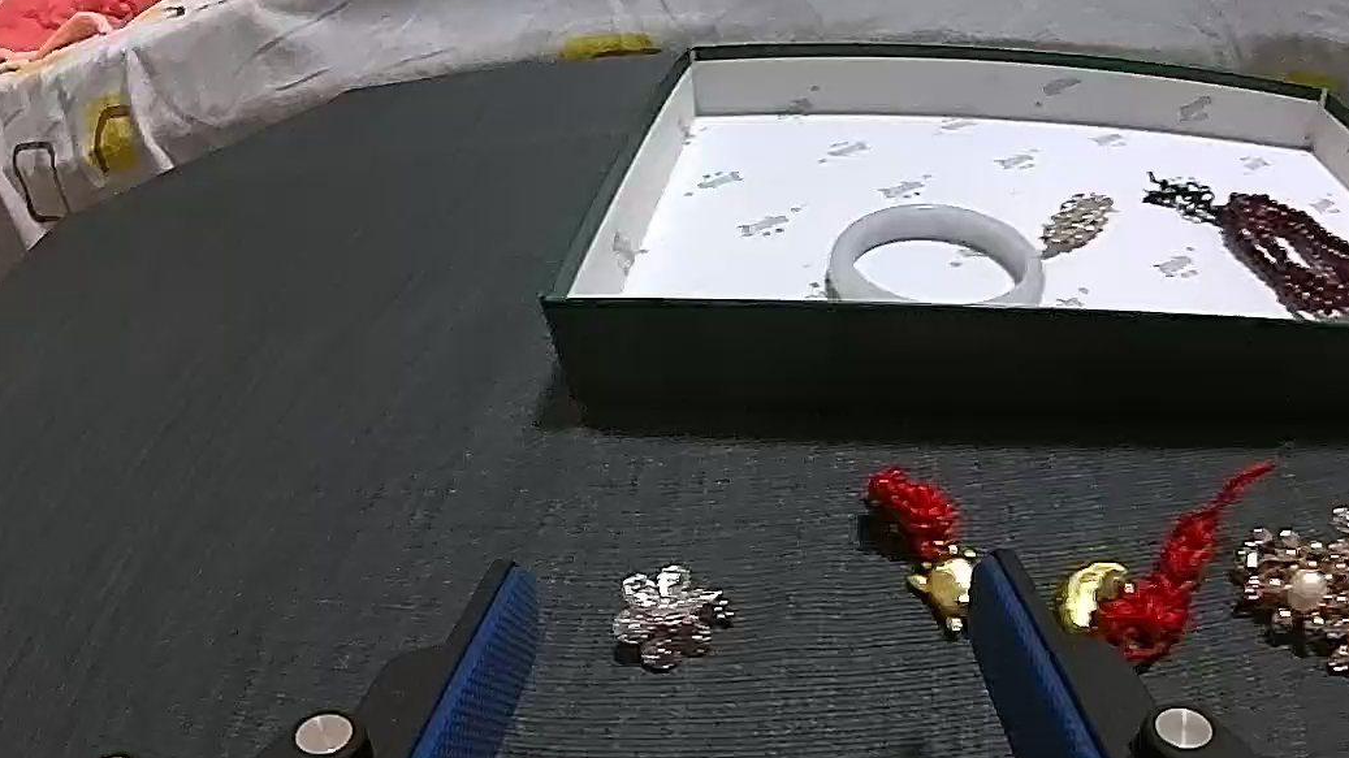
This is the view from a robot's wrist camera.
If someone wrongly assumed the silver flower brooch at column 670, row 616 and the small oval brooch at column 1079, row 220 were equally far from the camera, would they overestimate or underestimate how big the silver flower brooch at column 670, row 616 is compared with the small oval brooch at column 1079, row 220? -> overestimate
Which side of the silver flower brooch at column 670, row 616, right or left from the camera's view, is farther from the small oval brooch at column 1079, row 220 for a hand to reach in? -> left
